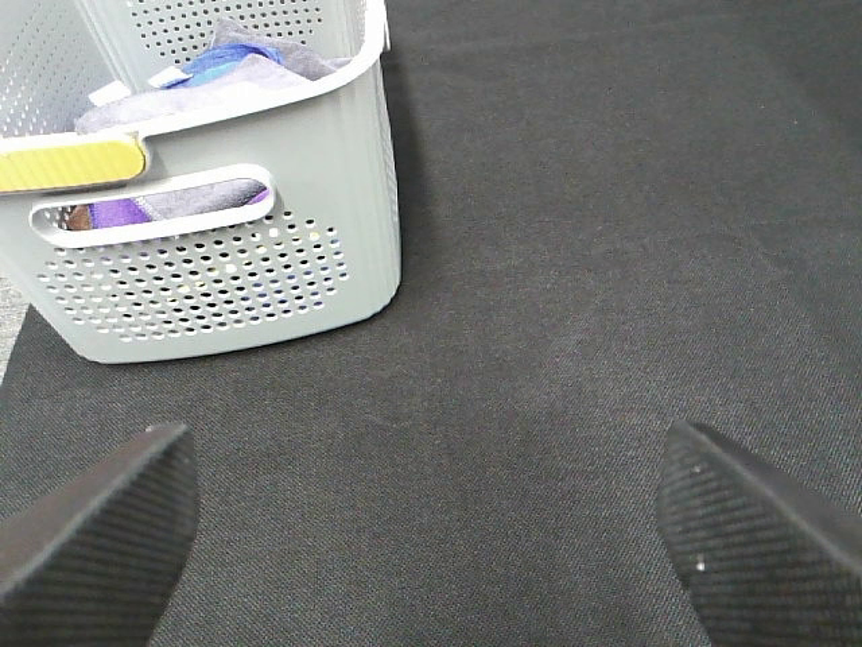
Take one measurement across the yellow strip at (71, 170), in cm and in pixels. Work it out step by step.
True size ≈ 2.0 cm
Edges: (69, 141), (73, 186)
Apparent size = √((73 − 69)² + (186 − 141)²) = 45 px
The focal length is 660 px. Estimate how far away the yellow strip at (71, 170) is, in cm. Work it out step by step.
Depth = focal length × true size / apparent size = 660 × 2.0 / 45 = 29.3 cm
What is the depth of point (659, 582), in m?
0.327
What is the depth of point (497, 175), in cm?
52.7
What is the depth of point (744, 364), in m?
0.399
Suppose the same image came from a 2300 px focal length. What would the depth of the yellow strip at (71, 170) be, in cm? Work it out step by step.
Depth = focal length × true size / apparent size = 2300 × 2.0 / 45 = 102.2 cm
